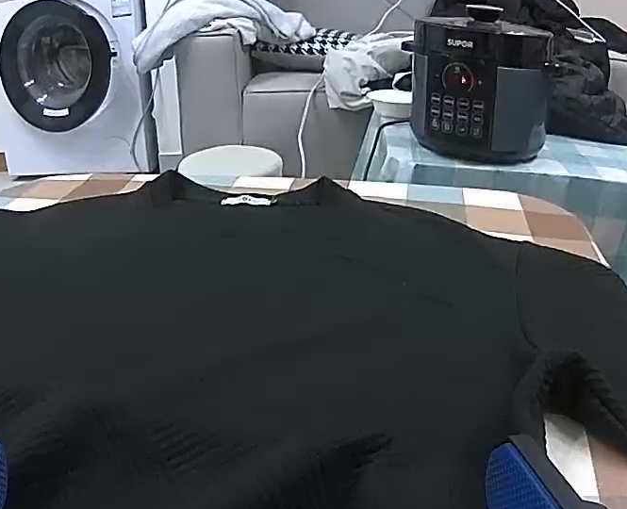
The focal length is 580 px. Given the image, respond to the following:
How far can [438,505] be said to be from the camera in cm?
22.2

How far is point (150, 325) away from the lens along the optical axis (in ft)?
1.276

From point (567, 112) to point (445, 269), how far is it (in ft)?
3.375

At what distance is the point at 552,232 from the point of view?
0.579 metres

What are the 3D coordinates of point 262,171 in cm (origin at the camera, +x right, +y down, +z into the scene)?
(-14.2, -23.8, 162.9)

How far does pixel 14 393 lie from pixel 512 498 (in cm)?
29.6

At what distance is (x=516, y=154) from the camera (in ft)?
3.493

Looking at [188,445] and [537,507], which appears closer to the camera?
[537,507]

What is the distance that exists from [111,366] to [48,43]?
207.4cm

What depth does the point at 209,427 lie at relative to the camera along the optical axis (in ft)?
0.967

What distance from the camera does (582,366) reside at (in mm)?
317

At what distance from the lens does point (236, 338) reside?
1.238ft

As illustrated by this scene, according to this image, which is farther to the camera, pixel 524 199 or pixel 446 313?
pixel 524 199

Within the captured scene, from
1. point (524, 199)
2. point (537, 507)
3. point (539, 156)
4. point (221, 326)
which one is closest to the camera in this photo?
point (537, 507)

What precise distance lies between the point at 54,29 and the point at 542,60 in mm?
1773

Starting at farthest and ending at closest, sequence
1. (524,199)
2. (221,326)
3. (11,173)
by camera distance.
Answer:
(11,173)
(524,199)
(221,326)

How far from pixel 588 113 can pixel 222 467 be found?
132.5 cm

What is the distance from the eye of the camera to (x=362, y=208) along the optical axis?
58.3 centimetres

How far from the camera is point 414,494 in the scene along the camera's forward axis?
9.10 inches

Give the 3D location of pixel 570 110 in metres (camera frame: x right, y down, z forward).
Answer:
(0.637, -0.352, 1.289)

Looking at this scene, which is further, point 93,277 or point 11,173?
point 11,173

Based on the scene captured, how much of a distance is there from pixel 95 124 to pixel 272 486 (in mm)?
2152

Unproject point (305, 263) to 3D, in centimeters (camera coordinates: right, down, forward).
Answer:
(-0.6, 0.7, 48.1)
